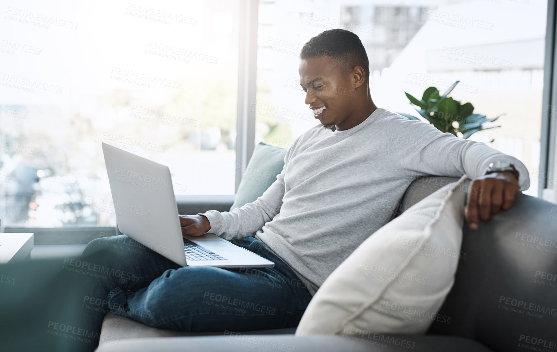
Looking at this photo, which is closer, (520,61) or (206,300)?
(206,300)

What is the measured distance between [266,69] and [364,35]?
0.71 m

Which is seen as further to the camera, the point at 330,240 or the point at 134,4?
the point at 134,4

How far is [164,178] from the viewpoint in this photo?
1.07 metres

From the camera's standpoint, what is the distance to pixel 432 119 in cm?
234

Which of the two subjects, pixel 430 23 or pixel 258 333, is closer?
pixel 258 333

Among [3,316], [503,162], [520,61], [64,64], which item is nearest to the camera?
[503,162]

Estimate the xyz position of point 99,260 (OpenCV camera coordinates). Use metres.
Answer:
(-0.51, 0.24, 1.31)

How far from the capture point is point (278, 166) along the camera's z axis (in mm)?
1884

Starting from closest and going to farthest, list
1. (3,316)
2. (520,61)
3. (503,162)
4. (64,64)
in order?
(503,162) → (3,316) → (64,64) → (520,61)

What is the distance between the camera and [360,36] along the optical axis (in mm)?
3113

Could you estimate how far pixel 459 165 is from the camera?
1103 millimetres

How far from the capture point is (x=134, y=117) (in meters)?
2.88

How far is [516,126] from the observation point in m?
3.28

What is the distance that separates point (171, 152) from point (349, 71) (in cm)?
176

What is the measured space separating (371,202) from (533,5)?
9.11ft

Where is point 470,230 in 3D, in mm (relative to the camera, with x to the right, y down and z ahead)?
(367, 105, 873)

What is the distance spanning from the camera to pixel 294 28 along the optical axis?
301 cm

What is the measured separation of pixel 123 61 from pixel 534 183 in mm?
2965

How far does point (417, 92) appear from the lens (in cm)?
314

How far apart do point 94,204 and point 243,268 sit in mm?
2028

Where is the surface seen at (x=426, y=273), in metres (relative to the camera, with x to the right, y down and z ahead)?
(0.23, 0.15, 0.72)

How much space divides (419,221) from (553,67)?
121 inches
